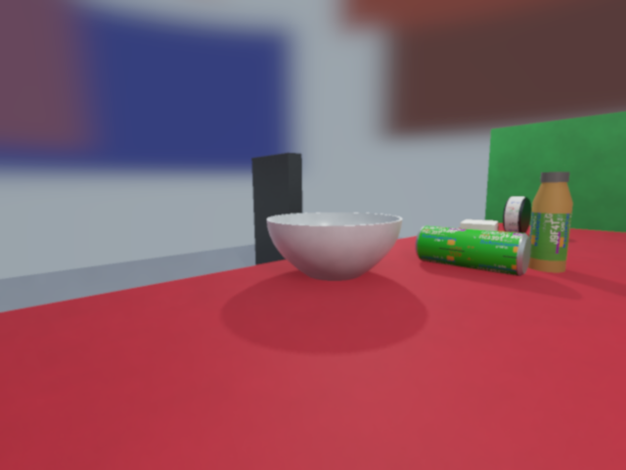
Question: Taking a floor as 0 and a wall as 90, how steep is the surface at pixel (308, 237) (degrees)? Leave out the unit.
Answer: 78

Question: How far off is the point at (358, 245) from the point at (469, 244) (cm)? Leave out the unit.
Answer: 17.2

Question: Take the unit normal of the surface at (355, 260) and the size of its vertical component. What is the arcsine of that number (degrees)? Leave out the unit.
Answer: 37

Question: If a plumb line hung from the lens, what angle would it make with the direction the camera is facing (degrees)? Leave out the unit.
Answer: 81

